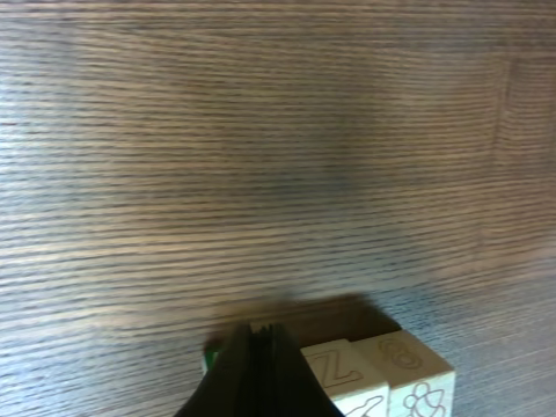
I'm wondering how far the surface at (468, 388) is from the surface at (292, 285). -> 12.3 cm.
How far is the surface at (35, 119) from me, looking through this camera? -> 10.2 cm.
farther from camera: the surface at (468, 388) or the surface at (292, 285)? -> The surface at (468, 388).
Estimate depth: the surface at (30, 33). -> 9.7 cm.
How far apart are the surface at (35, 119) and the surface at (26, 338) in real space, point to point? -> 6.8 cm.
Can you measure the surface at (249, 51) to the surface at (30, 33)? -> 6.1 cm.
